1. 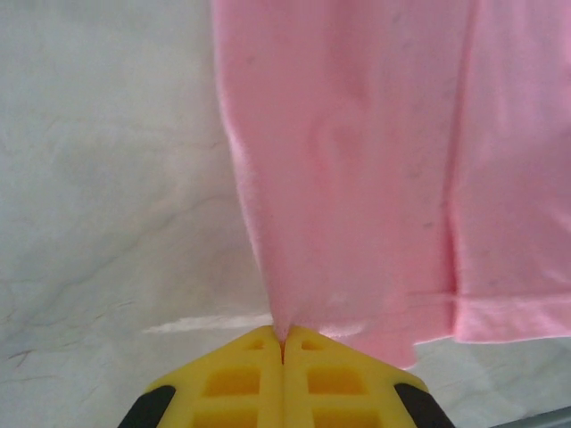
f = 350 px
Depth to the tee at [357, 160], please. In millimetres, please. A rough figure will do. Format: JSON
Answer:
{"estimate_mm": 152}
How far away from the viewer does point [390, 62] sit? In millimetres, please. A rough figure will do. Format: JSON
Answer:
{"estimate_mm": 152}
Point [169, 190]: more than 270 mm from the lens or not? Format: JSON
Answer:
{"estimate": false}
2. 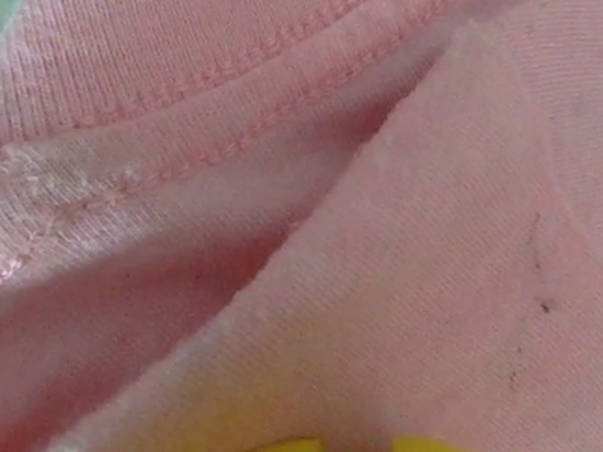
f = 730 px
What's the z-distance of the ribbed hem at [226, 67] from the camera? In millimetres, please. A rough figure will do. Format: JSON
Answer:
{"estimate_mm": 79}
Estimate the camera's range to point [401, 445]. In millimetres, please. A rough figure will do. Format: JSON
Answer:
{"estimate_mm": 86}
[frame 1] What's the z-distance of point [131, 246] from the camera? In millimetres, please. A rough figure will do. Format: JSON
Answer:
{"estimate_mm": 120}
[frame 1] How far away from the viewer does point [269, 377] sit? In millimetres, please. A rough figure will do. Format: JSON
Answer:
{"estimate_mm": 67}
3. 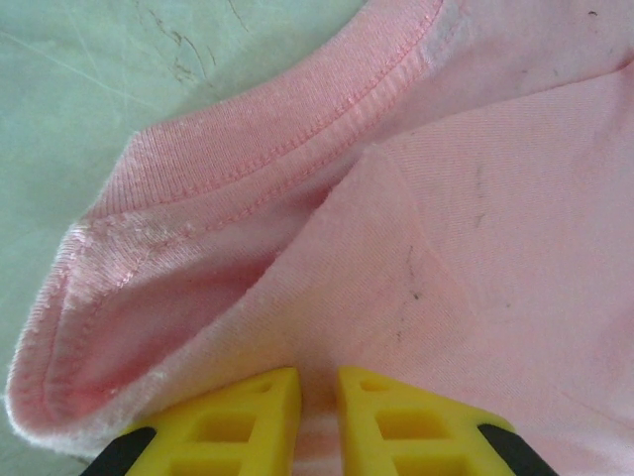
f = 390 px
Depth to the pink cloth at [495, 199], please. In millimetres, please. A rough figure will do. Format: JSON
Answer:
{"estimate_mm": 111}
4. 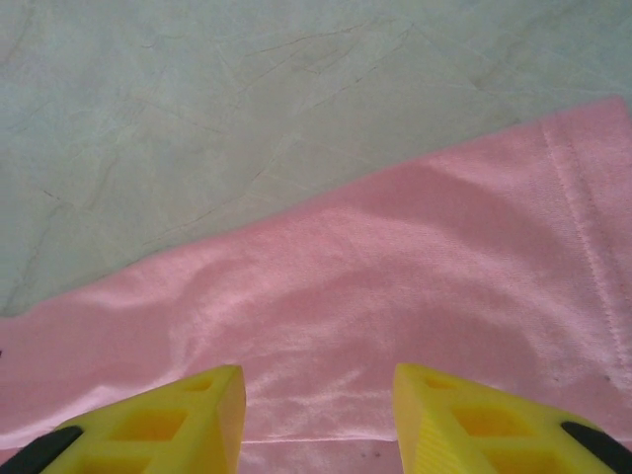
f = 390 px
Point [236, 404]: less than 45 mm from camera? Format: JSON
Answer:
{"estimate": false}
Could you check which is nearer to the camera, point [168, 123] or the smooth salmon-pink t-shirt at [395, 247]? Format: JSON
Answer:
{"estimate": "smooth salmon-pink t-shirt at [395, 247]"}
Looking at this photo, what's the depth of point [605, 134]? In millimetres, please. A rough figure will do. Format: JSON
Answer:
{"estimate_mm": 136}
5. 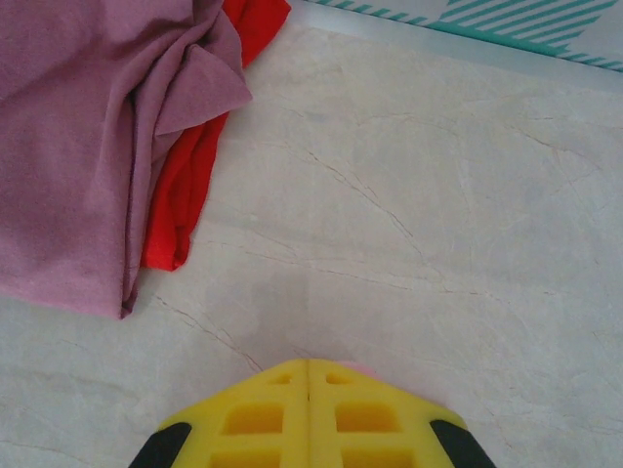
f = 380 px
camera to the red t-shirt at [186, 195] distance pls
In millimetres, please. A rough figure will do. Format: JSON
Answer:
{"estimate_mm": 202}
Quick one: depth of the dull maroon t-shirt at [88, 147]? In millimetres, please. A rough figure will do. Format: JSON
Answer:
{"estimate_mm": 167}
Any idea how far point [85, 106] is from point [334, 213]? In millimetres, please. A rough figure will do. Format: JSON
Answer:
{"estimate_mm": 133}
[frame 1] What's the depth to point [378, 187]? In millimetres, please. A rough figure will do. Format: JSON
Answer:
{"estimate_mm": 158}
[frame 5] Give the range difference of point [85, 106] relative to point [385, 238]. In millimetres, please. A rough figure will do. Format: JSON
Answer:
{"estimate_mm": -50}
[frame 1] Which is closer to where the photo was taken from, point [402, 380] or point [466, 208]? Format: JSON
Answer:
{"estimate": "point [402, 380]"}
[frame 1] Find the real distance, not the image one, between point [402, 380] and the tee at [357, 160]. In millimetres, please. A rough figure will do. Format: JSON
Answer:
{"estimate_mm": 104}
